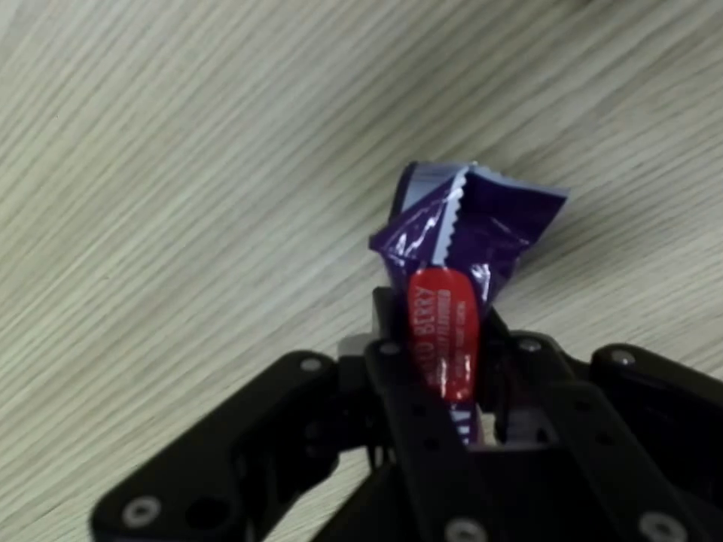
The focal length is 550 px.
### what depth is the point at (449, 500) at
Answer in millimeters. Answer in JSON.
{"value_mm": 77}

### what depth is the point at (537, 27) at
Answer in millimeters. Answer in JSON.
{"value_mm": 158}

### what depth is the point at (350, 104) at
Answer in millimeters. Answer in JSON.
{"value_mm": 172}

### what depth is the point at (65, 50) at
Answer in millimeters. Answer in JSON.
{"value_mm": 177}

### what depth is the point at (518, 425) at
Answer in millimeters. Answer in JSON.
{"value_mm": 112}

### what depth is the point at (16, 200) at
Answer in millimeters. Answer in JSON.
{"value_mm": 200}

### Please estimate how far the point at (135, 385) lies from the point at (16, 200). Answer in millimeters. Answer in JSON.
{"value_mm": 86}

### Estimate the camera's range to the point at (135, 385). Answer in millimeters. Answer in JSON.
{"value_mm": 226}

